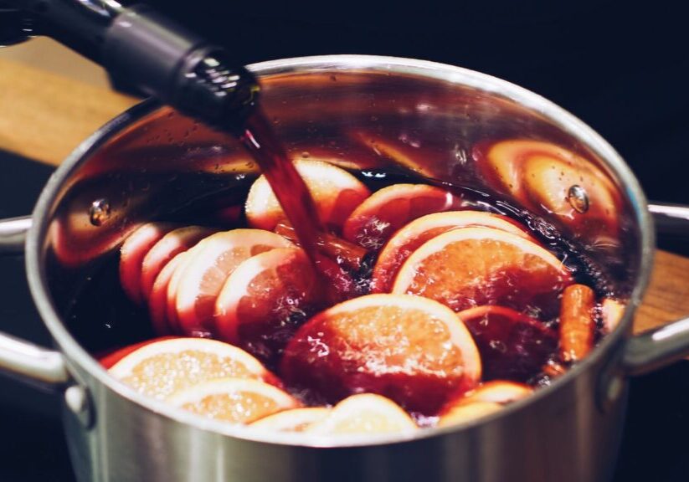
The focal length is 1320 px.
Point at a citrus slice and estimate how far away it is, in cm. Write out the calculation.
Pixel: (384, 351)
Edges: (285, 351), (478, 353)
Size in pixels = √((478 - 285)² + (353 - 351)²) = 193 px
Physical size ≈ 7.4 cm
Distance = focal length × physical size / size in pixels = 1320 × 7.4 / 193 = 50.6 cm
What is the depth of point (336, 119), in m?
0.606
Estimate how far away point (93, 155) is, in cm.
52.3
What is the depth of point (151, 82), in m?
0.466
